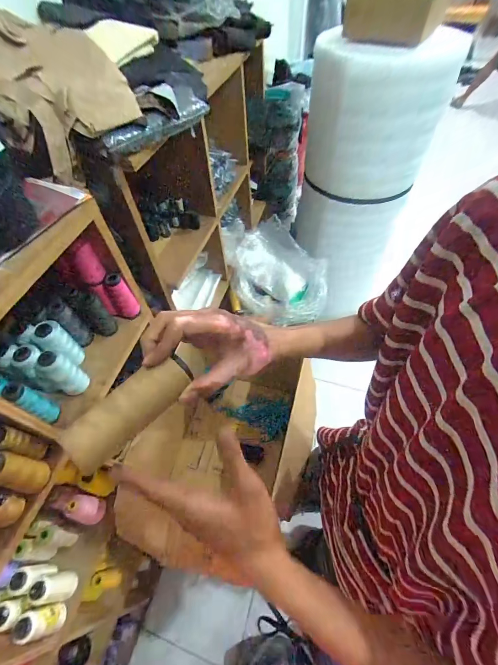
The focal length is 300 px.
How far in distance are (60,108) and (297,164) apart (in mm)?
1356

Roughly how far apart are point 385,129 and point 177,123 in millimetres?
754

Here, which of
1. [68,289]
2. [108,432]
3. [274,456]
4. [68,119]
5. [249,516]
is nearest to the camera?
[108,432]

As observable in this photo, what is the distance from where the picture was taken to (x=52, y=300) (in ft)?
1.874

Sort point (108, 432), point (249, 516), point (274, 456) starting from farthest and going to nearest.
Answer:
point (274, 456) > point (249, 516) > point (108, 432)

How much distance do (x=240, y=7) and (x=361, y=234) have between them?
2.921ft

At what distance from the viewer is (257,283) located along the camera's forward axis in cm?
119.4

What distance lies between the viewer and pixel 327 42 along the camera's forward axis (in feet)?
3.093

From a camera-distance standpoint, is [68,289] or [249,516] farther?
[68,289]

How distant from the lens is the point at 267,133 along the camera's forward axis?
4.356 ft

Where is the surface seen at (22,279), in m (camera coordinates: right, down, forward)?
(-0.306, -0.071, 0.409)

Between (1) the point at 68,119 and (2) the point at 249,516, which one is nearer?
(2) the point at 249,516

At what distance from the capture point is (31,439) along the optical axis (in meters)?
0.513

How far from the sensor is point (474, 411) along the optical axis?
0.231 metres

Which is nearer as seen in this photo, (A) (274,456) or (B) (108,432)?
(B) (108,432)

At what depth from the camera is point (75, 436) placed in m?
0.240

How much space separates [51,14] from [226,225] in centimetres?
72.8

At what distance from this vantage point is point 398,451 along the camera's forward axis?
1.063ft

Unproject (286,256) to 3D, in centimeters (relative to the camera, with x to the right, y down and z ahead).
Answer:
(14.6, -29.8, 120.7)

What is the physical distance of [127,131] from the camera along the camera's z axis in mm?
525

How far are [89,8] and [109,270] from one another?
0.677 meters

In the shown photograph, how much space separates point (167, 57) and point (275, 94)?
637mm

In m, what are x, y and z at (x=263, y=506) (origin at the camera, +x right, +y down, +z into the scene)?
(0.013, 0.162, 0.282)
